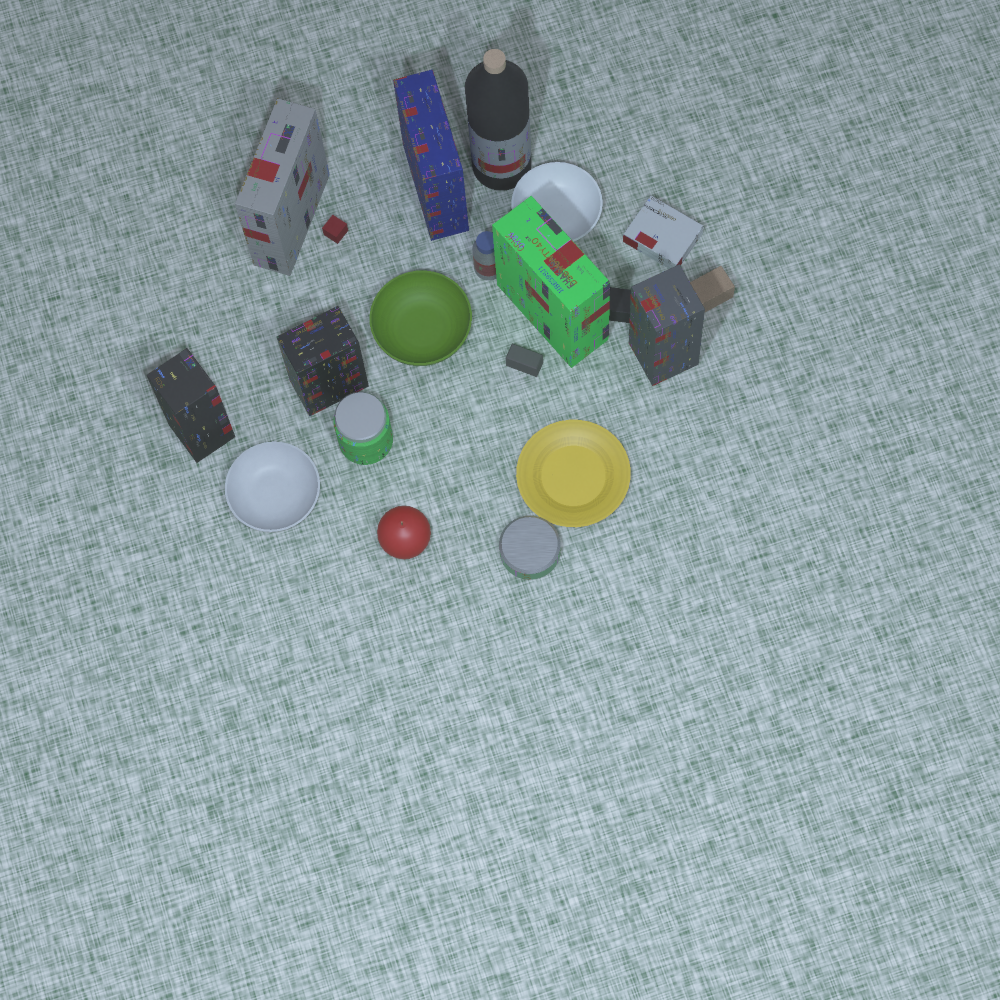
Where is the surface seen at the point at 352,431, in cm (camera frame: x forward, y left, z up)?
(336.4, 20.3, 9.4)

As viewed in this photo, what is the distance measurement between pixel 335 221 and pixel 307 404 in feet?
0.97

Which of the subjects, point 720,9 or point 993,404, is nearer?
point 993,404

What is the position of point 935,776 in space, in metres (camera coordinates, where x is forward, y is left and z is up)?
(3.281, -0.584, -0.371)

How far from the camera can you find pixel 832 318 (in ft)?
11.49

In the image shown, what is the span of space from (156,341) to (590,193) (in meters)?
0.66

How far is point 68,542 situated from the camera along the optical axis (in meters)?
3.43

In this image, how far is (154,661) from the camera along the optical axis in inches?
132.67

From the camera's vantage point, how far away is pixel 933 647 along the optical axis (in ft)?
10.96

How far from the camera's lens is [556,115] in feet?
11.89

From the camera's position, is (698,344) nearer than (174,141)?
Yes

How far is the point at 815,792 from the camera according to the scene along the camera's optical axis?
3.28 meters

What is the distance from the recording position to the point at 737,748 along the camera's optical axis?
10.836 ft

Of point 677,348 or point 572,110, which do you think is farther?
point 572,110

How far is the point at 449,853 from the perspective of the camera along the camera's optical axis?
3269 millimetres

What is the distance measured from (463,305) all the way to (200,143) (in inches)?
18.98

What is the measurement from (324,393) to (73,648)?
496 mm

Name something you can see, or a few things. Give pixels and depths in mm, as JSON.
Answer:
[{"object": "bottle", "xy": [484, 256], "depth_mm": 3475}]
